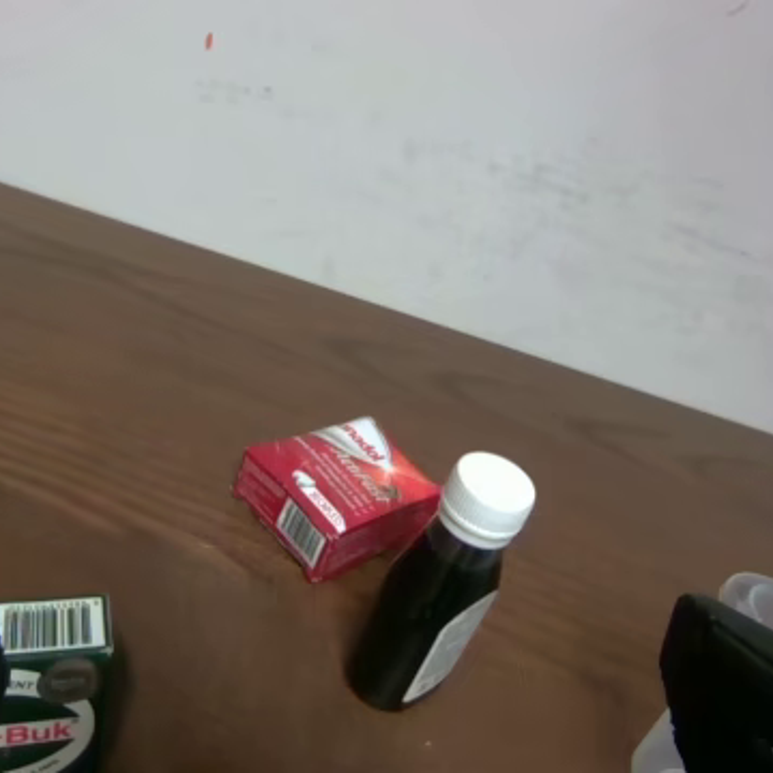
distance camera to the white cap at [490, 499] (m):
0.241
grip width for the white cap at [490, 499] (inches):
1.2
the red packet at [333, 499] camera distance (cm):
33.0
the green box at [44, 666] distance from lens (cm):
20.2
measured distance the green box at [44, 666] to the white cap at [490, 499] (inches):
6.0
